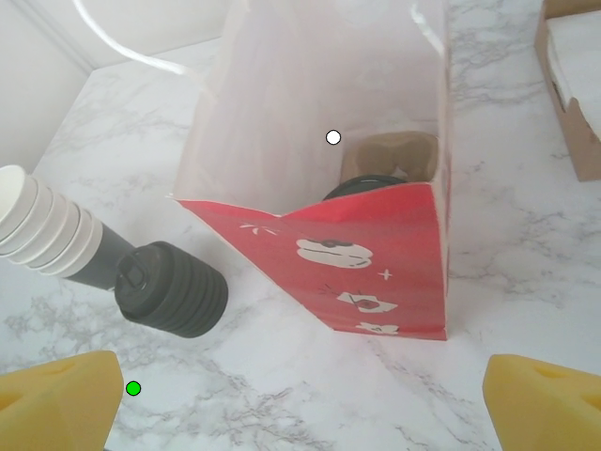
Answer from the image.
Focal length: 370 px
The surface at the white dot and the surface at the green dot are 36.7 centimetres apart.
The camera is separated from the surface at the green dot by 43.1 centimetres.
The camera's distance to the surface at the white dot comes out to 38.4 centimetres.
